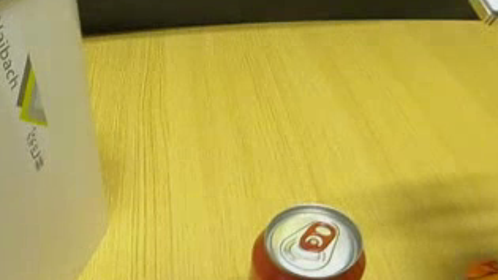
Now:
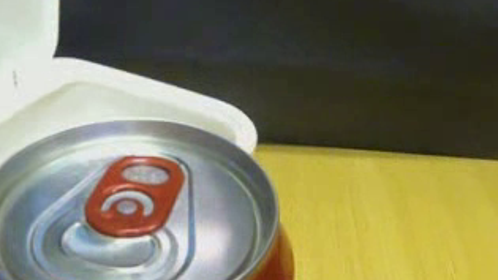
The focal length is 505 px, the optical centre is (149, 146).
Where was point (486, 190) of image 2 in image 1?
[425, 49]
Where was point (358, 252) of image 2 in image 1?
[286, 115]
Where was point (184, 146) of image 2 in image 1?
moved
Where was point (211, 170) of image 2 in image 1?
moved
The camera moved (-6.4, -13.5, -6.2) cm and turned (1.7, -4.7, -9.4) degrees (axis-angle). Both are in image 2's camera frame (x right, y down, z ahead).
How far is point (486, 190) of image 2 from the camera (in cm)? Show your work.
Same point in image 1: (425, 49)
Lens distortion: too large to triangulate
Depth by eye ≈ 61.3 cm
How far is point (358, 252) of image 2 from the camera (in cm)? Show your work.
Same point in image 1: (286, 115)
Lens distortion: too large to triangulate
Depth by eye ≈ 54.4 cm
